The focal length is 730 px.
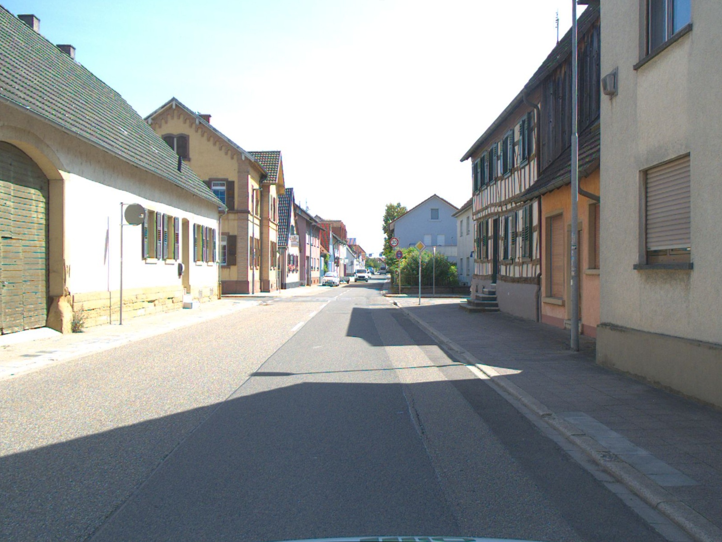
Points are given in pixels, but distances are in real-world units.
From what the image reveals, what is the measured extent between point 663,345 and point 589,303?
6.46 metres

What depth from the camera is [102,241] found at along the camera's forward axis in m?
19.7

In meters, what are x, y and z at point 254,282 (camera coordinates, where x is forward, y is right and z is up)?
(46.46, -6.76, -0.67)

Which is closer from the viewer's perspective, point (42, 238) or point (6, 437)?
point (6, 437)

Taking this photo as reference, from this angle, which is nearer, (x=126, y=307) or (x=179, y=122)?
(x=126, y=307)

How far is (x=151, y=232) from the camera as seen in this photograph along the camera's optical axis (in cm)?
2493

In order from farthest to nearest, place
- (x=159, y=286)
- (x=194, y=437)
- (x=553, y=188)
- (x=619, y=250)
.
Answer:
(x=159, y=286) → (x=553, y=188) → (x=619, y=250) → (x=194, y=437)

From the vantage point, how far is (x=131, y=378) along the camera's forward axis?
10480mm

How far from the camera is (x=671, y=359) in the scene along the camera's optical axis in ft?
29.3

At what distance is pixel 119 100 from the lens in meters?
34.4

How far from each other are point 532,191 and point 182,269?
1475 centimetres

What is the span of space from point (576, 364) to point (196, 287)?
71.9ft

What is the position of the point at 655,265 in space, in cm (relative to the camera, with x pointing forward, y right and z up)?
(938, 384, 7)

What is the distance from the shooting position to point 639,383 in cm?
953

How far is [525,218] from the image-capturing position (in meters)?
21.8

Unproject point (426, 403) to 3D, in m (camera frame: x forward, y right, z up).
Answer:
(8.47, 0.76, -1.46)

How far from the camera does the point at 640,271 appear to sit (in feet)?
33.0

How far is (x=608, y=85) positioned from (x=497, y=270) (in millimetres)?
17037

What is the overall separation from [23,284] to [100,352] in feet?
9.98

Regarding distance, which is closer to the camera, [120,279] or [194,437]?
[194,437]

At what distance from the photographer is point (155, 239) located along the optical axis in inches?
981

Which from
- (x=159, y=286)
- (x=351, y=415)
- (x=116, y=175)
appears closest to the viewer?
(x=351, y=415)

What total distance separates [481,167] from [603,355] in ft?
65.6
